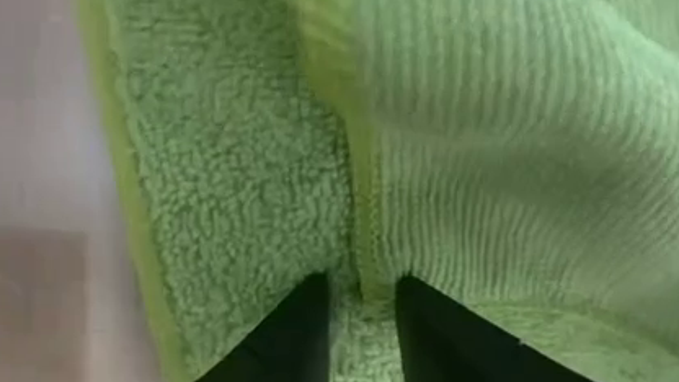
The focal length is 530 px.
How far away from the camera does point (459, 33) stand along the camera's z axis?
94mm

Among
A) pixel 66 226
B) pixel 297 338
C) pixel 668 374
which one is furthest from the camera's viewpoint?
pixel 668 374

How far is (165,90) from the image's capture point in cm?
9.4

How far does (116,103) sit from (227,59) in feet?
0.069

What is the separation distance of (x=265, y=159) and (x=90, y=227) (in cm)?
3.5

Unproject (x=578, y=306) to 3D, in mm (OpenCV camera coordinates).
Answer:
(52, 25, 116)

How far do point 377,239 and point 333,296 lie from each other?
0.014m

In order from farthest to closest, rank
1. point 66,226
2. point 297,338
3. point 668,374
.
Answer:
point 668,374
point 66,226
point 297,338

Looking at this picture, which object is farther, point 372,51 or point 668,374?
point 668,374

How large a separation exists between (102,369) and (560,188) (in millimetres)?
97

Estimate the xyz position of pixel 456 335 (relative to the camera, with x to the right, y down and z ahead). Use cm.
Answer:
(1.7, 2.1, 7.8)

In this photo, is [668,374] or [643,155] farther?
[668,374]

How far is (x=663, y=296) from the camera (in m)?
0.118

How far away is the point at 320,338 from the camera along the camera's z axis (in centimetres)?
8.0

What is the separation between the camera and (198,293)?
99mm

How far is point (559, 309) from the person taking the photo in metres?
0.116

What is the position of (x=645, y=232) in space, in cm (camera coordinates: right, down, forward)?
(6.3, 0.9, 11.0)

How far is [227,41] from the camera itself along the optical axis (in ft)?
0.310

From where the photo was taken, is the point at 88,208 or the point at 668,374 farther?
the point at 668,374

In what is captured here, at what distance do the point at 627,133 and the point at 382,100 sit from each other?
4.7 centimetres

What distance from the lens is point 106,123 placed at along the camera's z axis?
93mm

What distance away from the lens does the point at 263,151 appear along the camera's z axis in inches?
3.85
